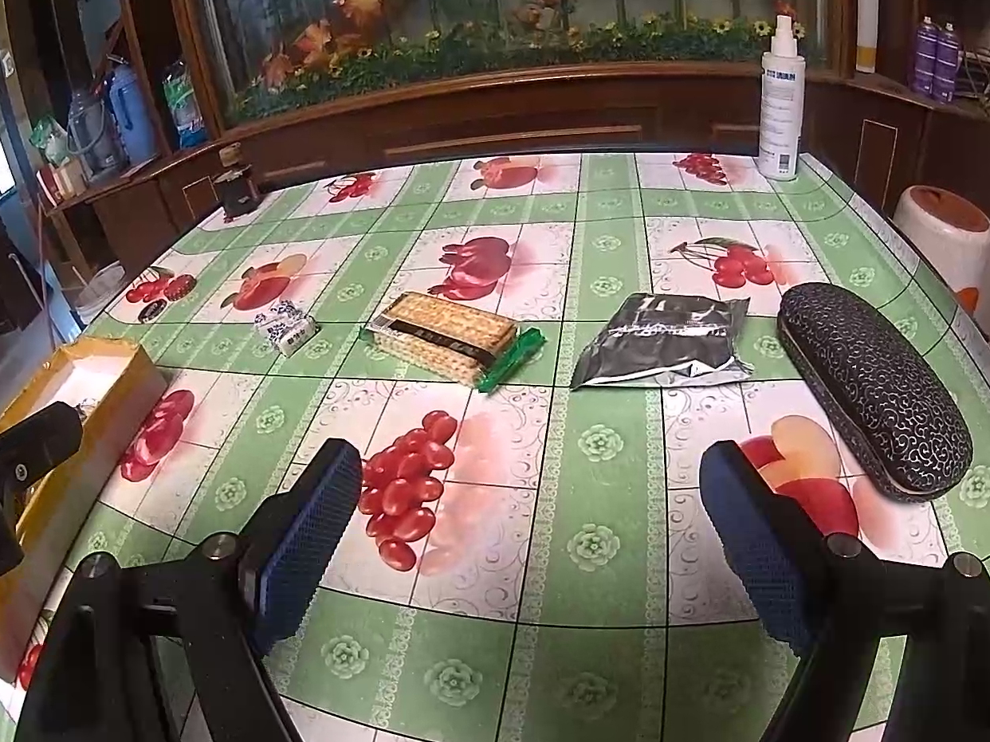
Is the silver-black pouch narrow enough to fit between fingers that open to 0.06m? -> Nope
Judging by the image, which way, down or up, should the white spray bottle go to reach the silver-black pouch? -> Down
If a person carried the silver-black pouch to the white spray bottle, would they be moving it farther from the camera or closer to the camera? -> Farther
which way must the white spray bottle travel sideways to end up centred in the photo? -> Left
